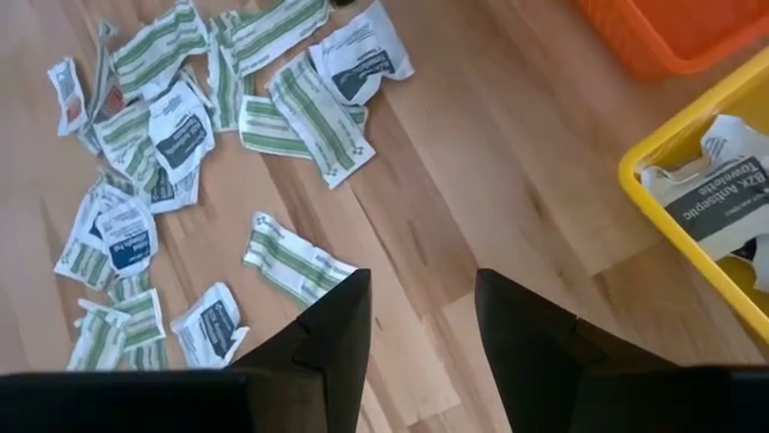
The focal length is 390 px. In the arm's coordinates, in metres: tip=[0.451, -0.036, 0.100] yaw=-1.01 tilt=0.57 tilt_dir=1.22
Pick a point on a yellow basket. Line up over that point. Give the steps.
Yellow basket: pixel (709, 229)
Going straight down, the gripper lands at: (482, 266)
Offset right in the picture ≈ 0.096 m
Offset up in the picture ≈ 0.018 m
Picture right, in the arm's axes = (cos(yaw), sin(yaw)) = (cos(-1.01), sin(-1.01)) = (0.532, -0.847)
Picture up, in the arm's axes = (-sin(yaw), cos(yaw)) = (0.847, 0.532)
Move = offset right * picture right + offset up * picture up = 0.096 * (0.532, -0.847) + 0.018 * (0.847, 0.532) = (0.066, -0.072) m
Target = tip + move = (0.451, -0.036) + (0.066, -0.072) = (0.517, -0.108) m
Length of the move = sqrt(0.066^2 + (-0.072)^2) = 0.098 m
Lined up already (within 0.02 m)? 0.098 >= 0.02, so no
